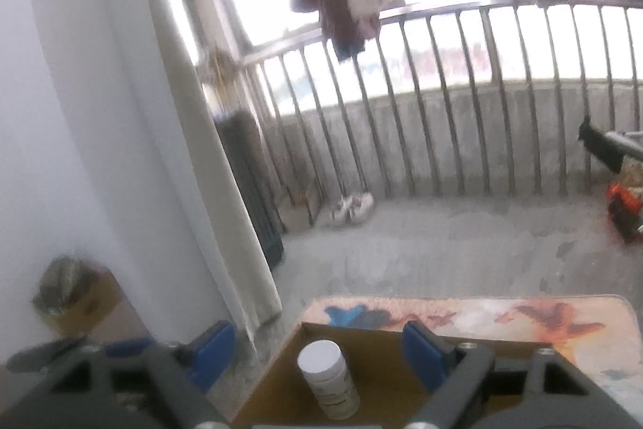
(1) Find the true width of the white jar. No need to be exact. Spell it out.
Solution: Five centimetres.
